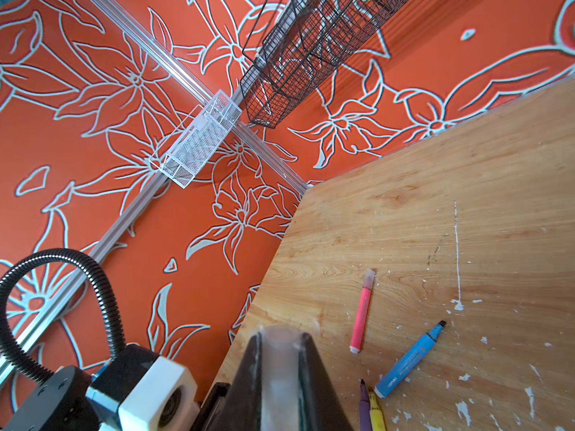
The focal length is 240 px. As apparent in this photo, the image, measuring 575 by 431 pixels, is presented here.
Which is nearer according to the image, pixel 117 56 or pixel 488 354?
pixel 488 354

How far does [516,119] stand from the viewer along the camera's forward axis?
0.410 meters

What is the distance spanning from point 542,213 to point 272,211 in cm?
70.1

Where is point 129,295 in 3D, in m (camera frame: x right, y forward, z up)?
(-0.414, 0.624, -0.195)

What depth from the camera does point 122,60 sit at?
696mm

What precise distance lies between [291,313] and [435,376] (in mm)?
326

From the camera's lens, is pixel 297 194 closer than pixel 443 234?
No

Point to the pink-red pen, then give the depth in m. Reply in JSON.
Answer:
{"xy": [361, 313], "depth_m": 0.411}

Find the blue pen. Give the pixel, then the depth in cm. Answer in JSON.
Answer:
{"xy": [408, 360], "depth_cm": 31.6}

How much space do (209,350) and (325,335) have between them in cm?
42.3

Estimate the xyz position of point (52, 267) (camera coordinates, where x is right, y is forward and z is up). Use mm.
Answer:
(-550, 552, -113)

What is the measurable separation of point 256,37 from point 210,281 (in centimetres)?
64.0

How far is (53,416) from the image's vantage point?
0.173 metres

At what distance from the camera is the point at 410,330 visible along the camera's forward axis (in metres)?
0.347

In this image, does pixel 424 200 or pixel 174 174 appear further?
pixel 174 174

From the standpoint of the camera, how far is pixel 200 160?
2.157 feet

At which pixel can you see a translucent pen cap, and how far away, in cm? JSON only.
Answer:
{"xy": [280, 358], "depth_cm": 7.8}

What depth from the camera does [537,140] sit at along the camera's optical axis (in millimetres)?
363

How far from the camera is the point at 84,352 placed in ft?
1.846

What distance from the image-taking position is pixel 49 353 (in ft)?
1.739
